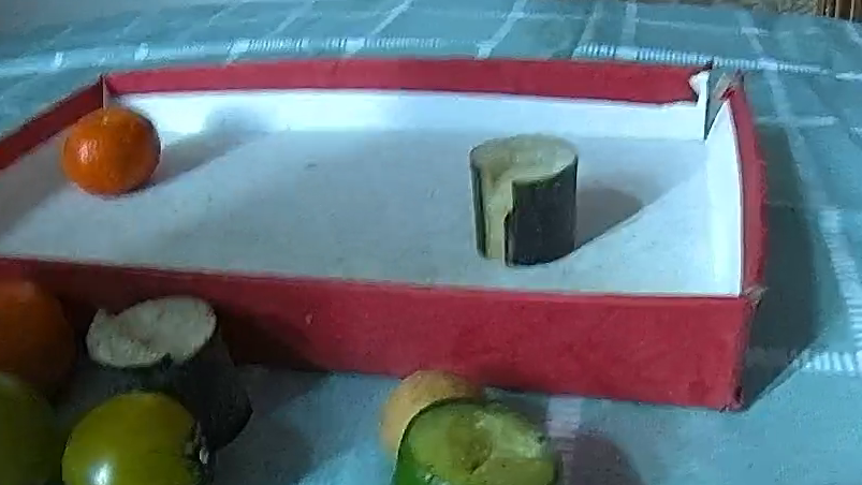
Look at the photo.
If I want a cropped picture showing the dark-skinned cut stub without the small mandarin at column 111, row 149, should I cut from the right or left side?
left
With x set to the dark-skinned cut stub's center column, would img[:, :x] contain the small mandarin at column 111, row 149's center?
yes
